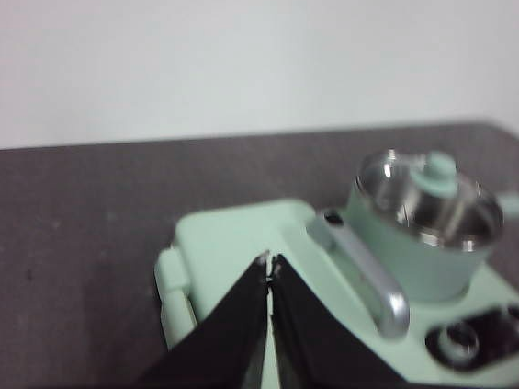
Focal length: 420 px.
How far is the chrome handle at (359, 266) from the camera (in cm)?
38.6
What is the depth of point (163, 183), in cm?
63.3
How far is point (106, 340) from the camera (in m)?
0.406
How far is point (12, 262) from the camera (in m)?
0.464
